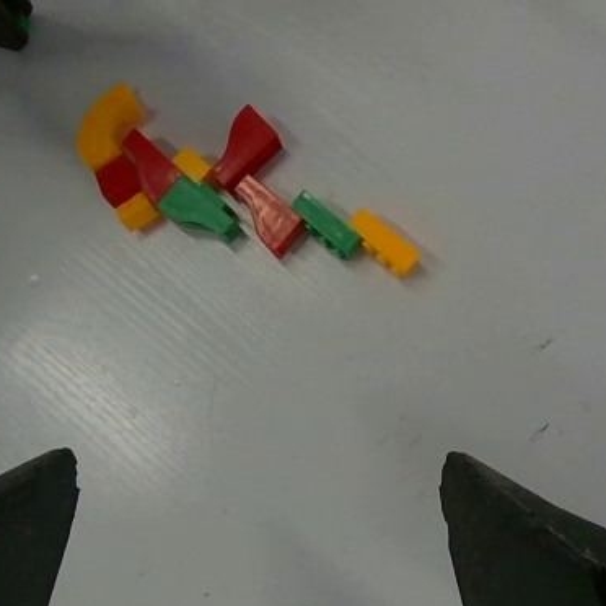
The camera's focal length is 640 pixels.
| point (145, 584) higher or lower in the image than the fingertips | lower |
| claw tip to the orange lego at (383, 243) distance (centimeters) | 15 |
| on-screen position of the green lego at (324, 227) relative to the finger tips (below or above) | above |
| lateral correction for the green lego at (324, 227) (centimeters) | right: 2 |
